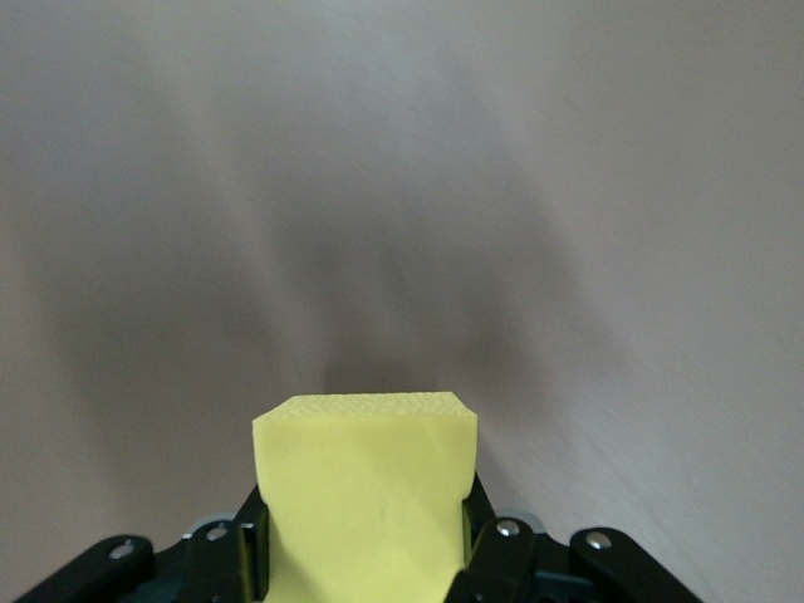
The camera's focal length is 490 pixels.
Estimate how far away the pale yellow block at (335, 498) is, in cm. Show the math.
Real span ≈ 5.4 cm
Edges: (263, 498), (464, 498)
Span in the image = 464 - 263 = 201 px
Depth = focal length × real span / span in the image = 490 × 5.4 / 201 = 13.2 cm
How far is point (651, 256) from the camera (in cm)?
20.8
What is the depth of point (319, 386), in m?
0.23
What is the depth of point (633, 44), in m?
0.22
